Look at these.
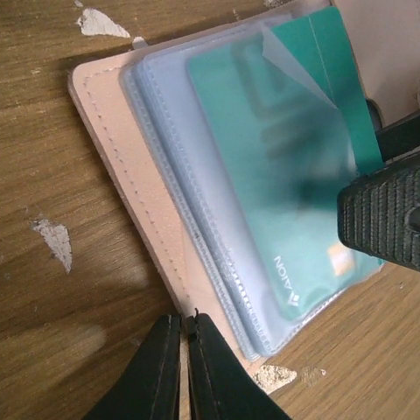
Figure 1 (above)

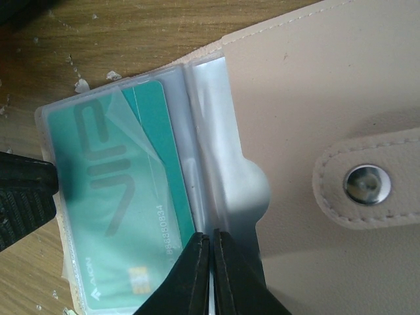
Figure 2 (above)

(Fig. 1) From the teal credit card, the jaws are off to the left as seen in the photo.
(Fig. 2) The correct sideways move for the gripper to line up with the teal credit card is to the left.
